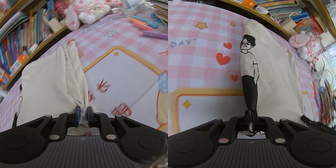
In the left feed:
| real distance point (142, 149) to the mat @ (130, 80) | 13.7 cm |
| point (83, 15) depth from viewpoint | 34.4 cm |
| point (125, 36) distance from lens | 23.0 cm |
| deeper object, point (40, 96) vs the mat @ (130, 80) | point (40, 96) |
